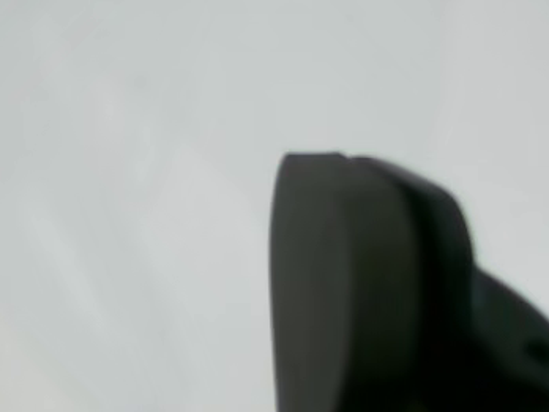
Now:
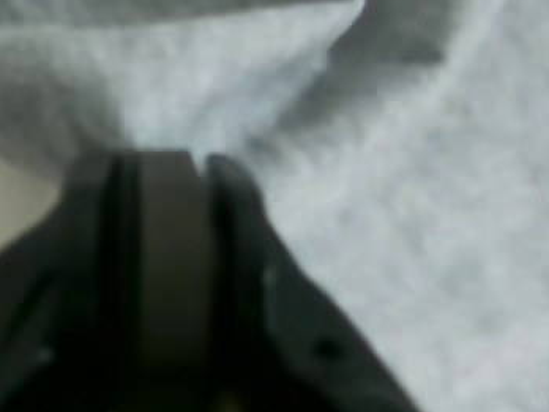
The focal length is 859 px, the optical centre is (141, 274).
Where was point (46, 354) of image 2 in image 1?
on the gripper
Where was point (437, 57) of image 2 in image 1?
out of view
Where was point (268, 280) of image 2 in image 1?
on the gripper
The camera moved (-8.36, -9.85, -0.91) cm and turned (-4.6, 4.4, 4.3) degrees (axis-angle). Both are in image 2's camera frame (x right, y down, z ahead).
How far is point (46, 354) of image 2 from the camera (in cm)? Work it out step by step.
In image 1: it moves with the camera, so can't triangulate
Depth: about 8.9 cm
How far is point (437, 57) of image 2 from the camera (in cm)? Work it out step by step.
In image 1: out of view, so can't triangulate
Depth: about 16.5 cm
